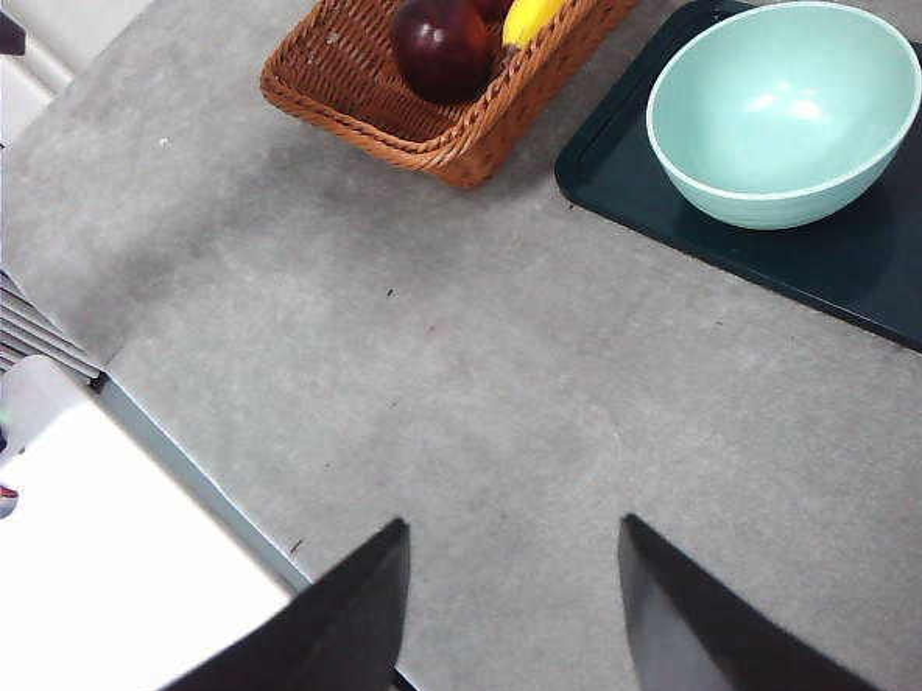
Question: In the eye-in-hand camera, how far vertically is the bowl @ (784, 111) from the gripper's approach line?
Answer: Up 6.5 centimetres.

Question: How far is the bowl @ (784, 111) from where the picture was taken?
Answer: Around 38.0 centimetres.

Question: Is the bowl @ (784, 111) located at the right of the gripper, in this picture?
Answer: Yes.

